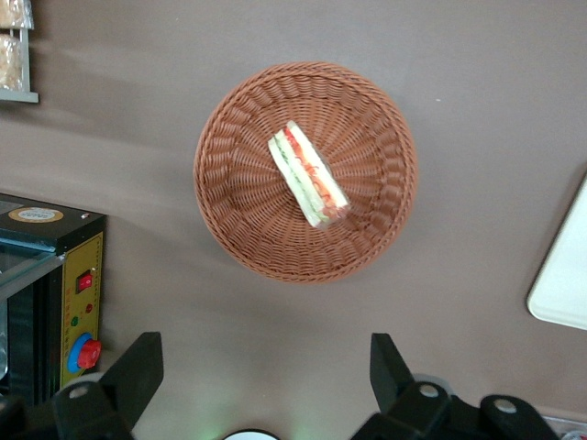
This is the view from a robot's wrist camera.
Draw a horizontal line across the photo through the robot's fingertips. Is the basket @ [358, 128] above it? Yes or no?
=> yes
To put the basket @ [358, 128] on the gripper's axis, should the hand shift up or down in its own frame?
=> up
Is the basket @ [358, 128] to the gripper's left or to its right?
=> right
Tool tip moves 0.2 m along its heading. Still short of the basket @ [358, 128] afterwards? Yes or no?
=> yes
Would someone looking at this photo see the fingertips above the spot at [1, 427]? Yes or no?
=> yes
